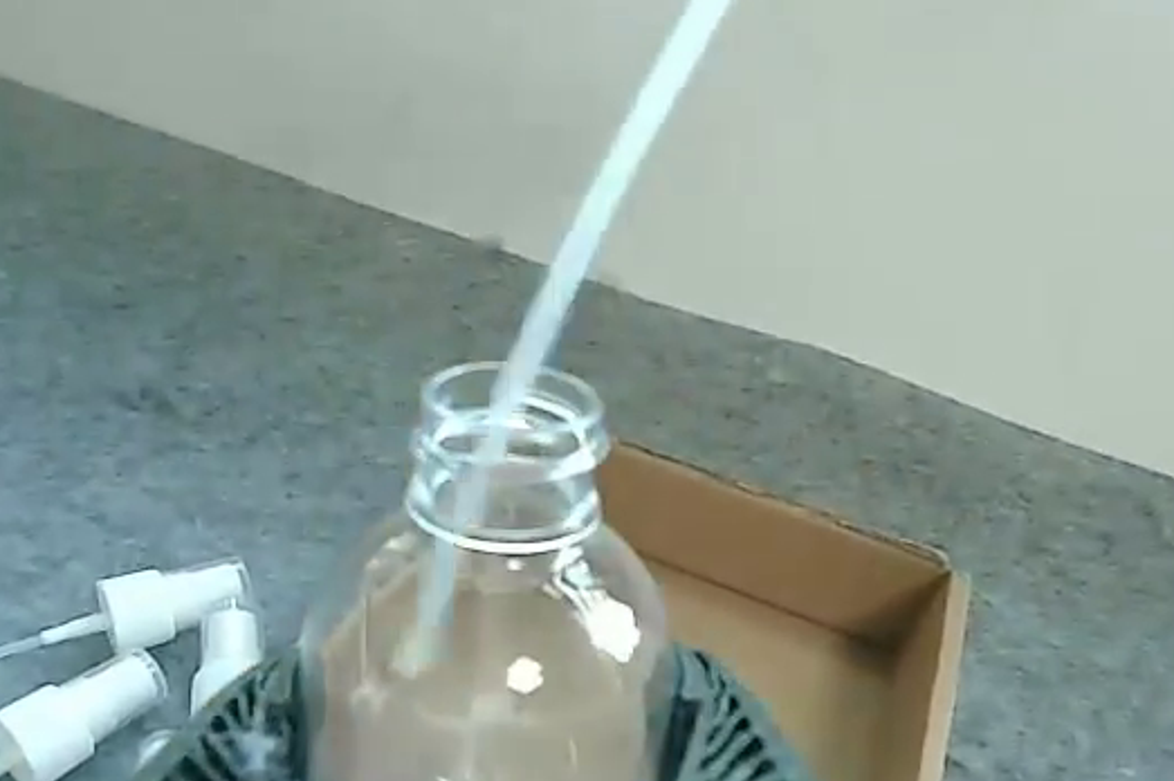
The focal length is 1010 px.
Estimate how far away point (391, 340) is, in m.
0.443
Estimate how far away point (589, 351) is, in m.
0.454
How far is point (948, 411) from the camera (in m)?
0.448
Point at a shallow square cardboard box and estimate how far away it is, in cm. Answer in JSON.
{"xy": [836, 618], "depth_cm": 32.8}
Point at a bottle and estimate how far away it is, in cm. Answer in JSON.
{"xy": [485, 746], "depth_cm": 10.4}
